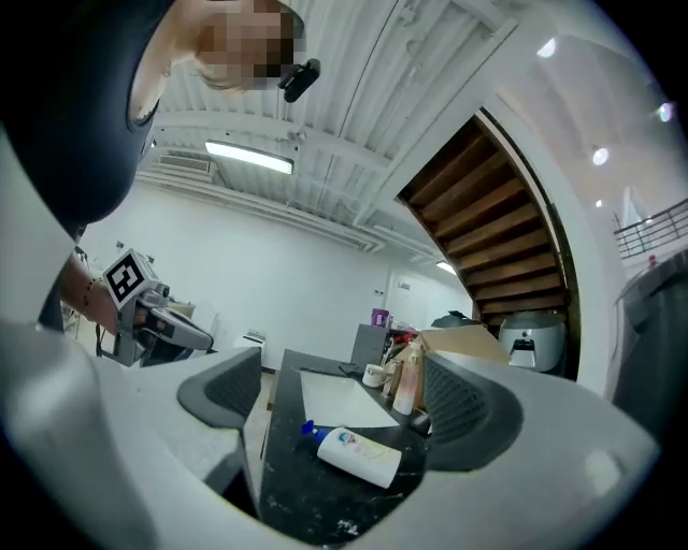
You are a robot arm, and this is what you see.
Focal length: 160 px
Between the surface at column 460, row 217 and the surface at column 420, row 397, the more distant from the lens is the surface at column 460, row 217.
Between the surface at column 454, row 154 and the surface at column 492, row 287, the more distant from the lens is the surface at column 492, row 287.
Between the surface at column 212, row 283 and the surface at column 450, row 193, the more distant from the lens is the surface at column 212, row 283.
